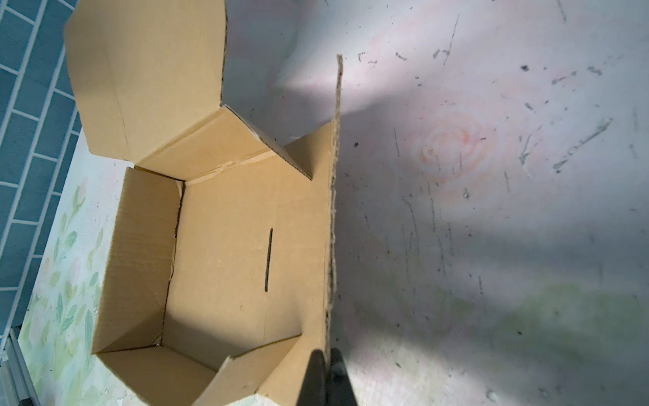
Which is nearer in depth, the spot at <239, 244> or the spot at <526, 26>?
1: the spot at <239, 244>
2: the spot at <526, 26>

2: the spot at <526, 26>

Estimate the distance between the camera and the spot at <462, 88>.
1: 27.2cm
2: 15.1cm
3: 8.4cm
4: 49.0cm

2: 15.1cm

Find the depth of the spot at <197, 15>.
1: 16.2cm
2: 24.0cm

1: 16.2cm

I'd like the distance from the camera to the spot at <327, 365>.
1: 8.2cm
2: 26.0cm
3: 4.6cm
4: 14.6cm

1: 8.2cm

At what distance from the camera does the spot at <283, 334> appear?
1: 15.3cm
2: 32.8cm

1: 15.3cm

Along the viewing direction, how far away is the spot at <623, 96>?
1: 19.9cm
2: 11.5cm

2: 11.5cm

